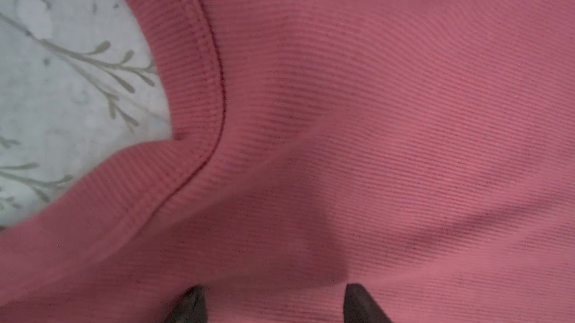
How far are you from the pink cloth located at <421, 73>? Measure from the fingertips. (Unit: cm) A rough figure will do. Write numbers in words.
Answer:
Nine centimetres.
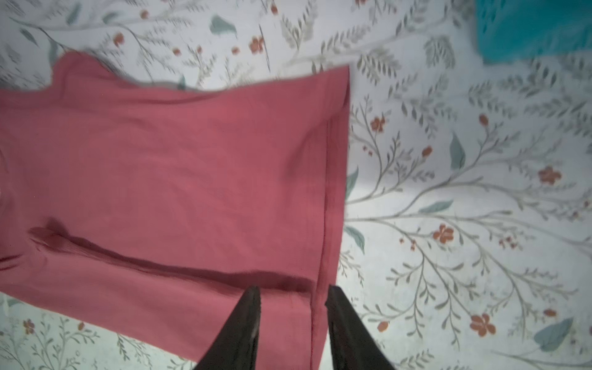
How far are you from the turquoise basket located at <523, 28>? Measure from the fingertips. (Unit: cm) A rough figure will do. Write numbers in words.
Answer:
Twenty centimetres.
